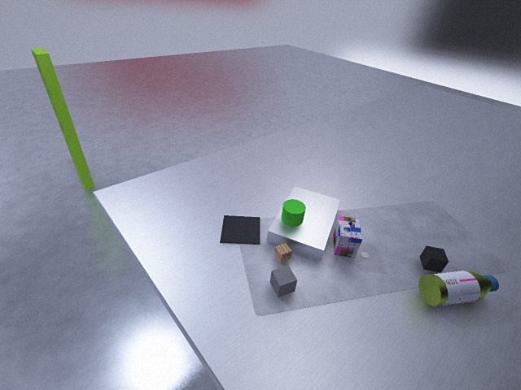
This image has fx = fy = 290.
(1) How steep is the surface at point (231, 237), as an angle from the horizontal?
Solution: 0 degrees
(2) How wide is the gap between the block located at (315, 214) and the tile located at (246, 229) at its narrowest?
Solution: 15 millimeters
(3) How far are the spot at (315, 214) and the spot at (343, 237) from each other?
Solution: 106 millimeters
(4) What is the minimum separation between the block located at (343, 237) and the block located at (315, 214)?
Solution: 7 millimeters
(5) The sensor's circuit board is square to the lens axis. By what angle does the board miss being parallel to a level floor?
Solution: 53 degrees
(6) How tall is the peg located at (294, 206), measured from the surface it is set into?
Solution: 38 millimeters
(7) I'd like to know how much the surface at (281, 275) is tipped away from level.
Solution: 0 degrees
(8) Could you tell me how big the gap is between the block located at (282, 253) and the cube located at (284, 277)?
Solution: 35 millimeters
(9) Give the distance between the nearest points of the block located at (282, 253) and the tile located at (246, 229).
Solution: 41 millimeters
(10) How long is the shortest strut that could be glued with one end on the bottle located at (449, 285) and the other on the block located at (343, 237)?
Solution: 124 millimeters
